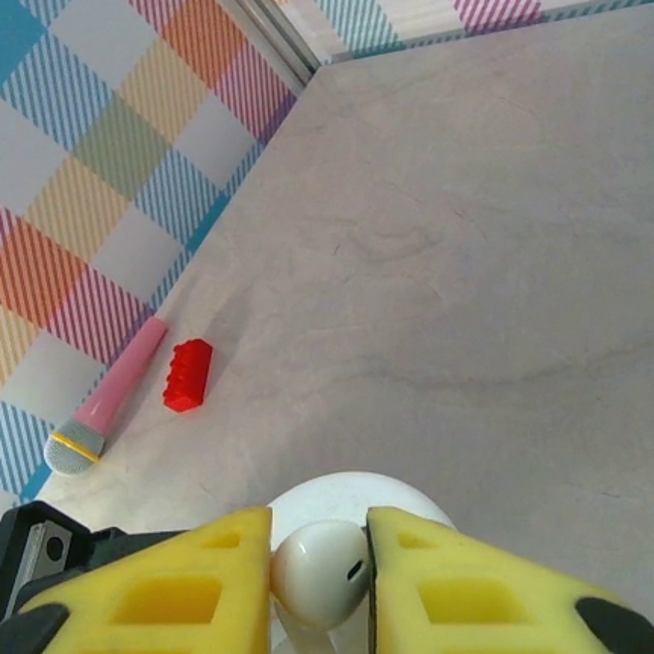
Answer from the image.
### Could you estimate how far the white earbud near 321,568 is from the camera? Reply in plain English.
Seen from the camera, the white earbud near 321,568 lies at a depth of 8.0 cm.

